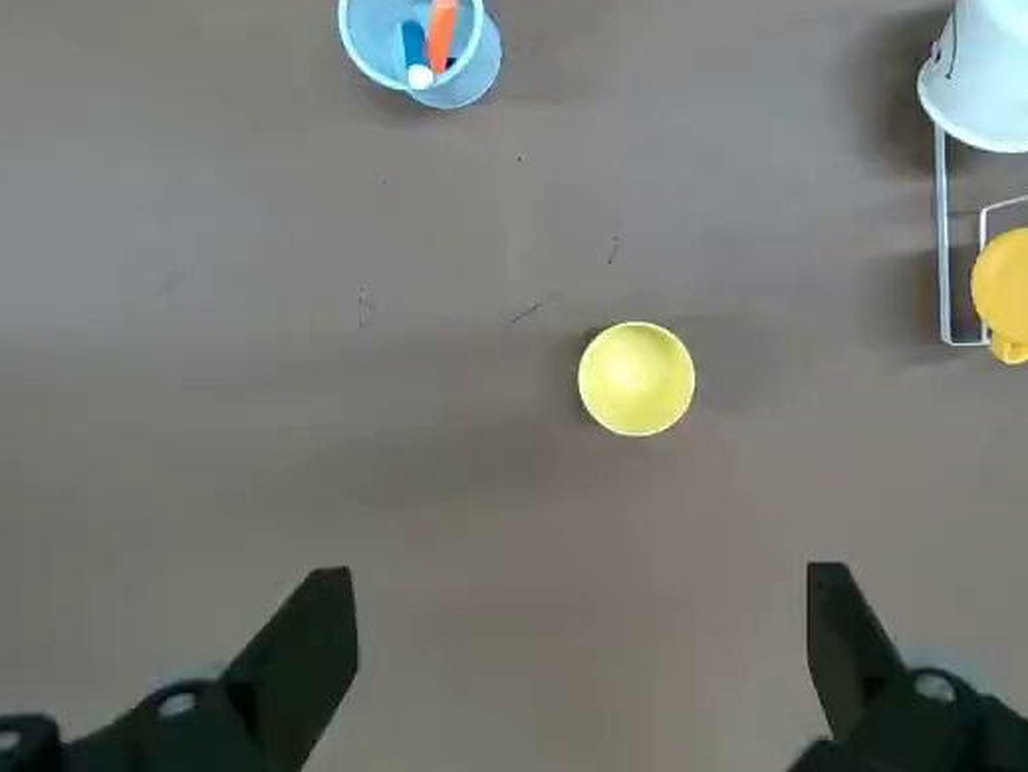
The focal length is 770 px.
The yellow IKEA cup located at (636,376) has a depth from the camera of 55.9 centimeters.
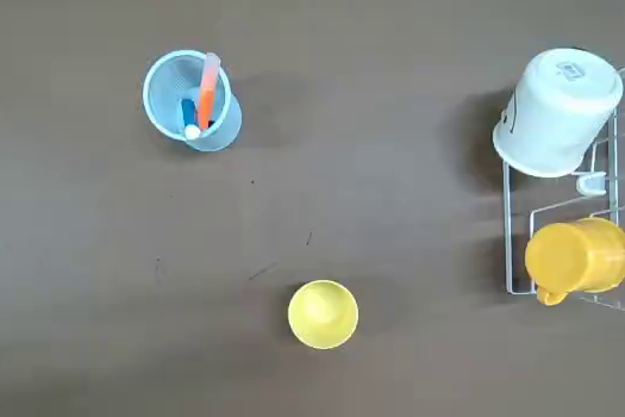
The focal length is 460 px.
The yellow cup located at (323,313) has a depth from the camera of 55.7 centimeters.
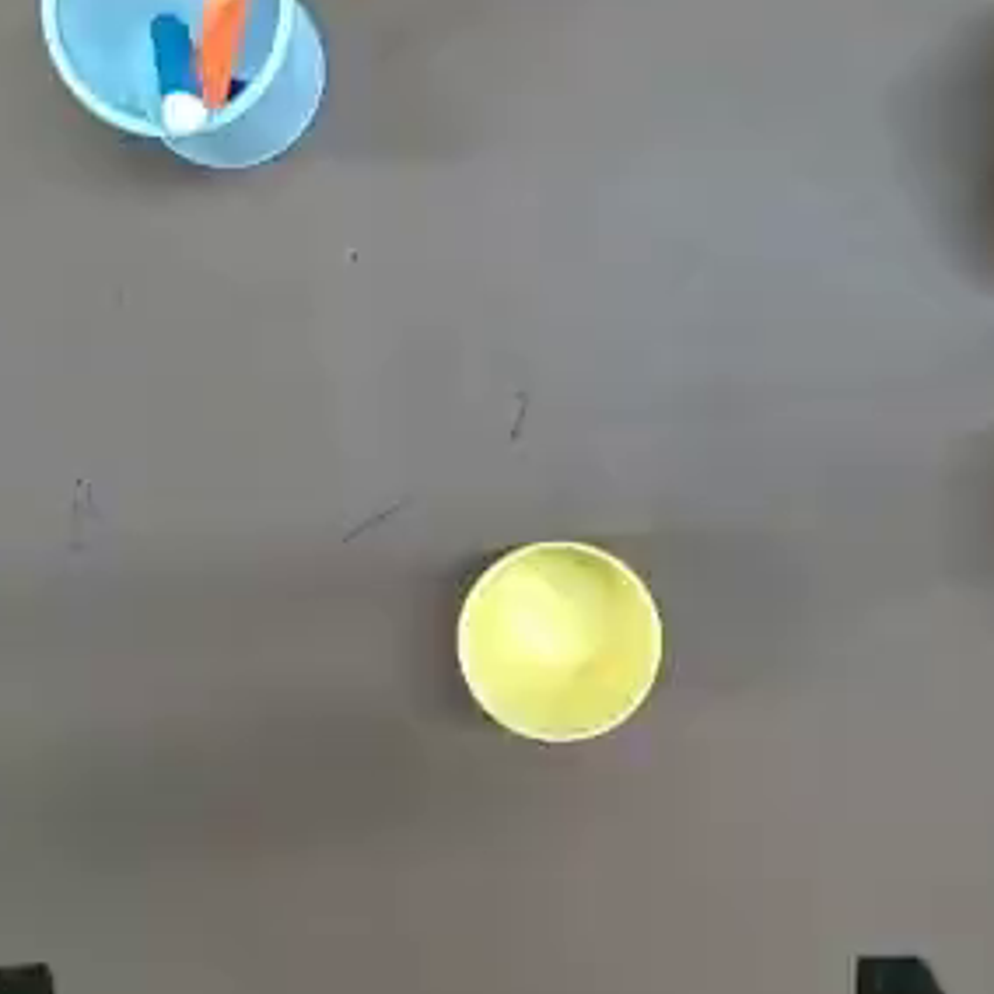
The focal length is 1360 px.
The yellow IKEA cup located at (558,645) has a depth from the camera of 56.3 centimeters.
